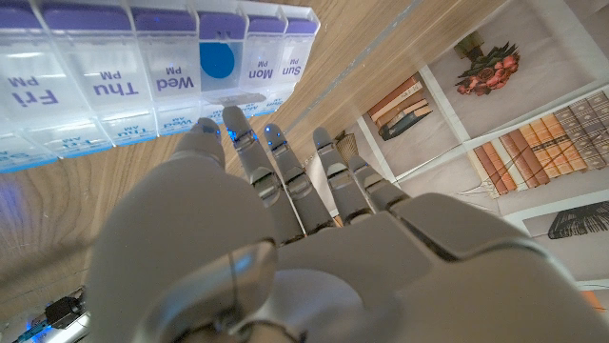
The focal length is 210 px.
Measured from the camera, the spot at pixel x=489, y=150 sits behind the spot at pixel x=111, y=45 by 0.321 m.
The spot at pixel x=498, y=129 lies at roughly 0.412 m from the camera.
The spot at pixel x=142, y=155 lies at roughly 0.229 m from the camera.
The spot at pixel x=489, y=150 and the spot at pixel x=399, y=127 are 0.177 m apart.
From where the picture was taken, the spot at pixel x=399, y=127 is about 0.518 m away.
